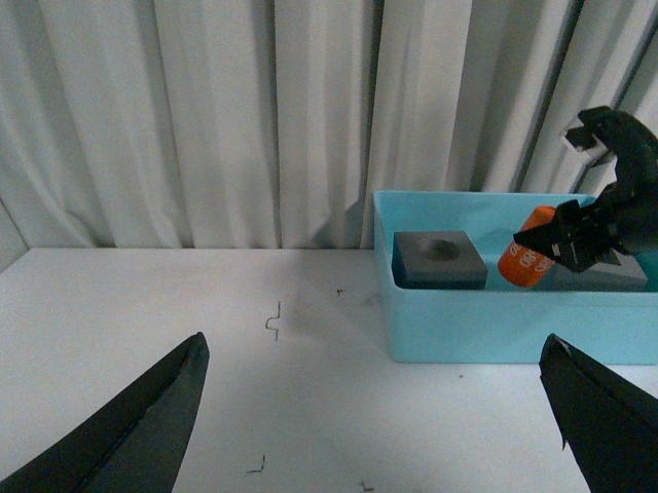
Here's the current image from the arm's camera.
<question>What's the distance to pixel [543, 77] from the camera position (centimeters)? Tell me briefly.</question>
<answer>About 50.6 cm.</answer>
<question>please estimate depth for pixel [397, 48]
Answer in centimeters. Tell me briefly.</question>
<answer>46.5 cm from the camera.</answer>
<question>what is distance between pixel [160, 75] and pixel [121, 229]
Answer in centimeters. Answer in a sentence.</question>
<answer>They're about 23.7 cm apart.</answer>
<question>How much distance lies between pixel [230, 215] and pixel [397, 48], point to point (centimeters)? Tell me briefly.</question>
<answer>Roughly 31.6 cm.</answer>
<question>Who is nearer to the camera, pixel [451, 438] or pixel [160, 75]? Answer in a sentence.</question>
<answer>Pixel [451, 438] is nearer the lens.</answer>
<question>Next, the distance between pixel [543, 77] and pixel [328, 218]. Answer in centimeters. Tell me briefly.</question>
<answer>Straight line: 33.2 cm.</answer>
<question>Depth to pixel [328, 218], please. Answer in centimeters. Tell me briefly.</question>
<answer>Depth: 61.1 cm.</answer>
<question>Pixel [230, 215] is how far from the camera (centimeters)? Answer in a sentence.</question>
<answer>Pixel [230, 215] sits about 60.3 cm away.</answer>
